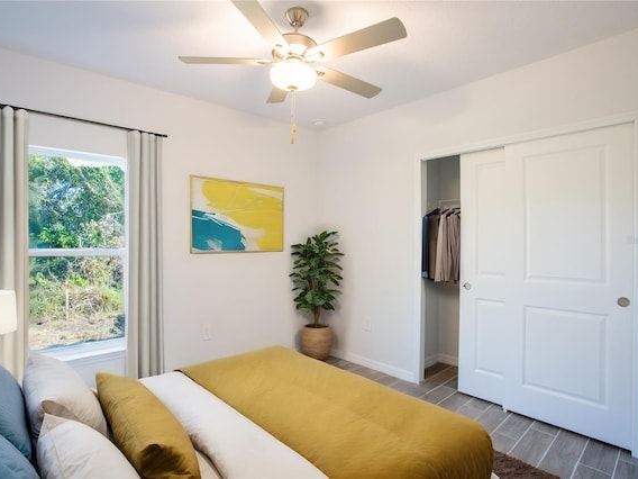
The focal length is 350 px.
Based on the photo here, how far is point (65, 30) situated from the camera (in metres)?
2.19

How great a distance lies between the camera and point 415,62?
2631 mm

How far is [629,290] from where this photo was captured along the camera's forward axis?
7.59ft

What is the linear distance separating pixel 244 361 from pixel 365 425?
983 millimetres

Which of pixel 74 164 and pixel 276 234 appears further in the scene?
pixel 276 234

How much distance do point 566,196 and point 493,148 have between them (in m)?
0.67

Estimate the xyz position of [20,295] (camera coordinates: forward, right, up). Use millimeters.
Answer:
(2360, -2079, -388)

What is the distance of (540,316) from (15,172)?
396 centimetres

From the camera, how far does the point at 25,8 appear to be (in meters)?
1.98

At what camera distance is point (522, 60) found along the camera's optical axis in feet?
8.61

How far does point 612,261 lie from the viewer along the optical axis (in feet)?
7.80

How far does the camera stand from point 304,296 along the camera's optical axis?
3942mm

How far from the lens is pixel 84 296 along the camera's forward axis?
283cm

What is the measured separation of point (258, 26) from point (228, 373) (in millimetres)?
1850

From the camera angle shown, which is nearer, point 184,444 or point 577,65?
point 184,444

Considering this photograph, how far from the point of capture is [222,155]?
3.49m

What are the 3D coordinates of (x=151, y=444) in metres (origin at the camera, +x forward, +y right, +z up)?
(1.04, -0.51, -0.62)

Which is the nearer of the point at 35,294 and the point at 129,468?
the point at 129,468

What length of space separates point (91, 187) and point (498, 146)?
3378mm

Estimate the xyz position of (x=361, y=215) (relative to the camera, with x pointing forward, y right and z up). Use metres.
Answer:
(3.88, 0.46, 0.27)

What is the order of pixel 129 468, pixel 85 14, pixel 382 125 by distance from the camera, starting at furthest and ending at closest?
pixel 382 125 > pixel 85 14 > pixel 129 468

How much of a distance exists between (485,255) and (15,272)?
360cm

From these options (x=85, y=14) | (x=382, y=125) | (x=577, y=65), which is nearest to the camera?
(x=85, y=14)
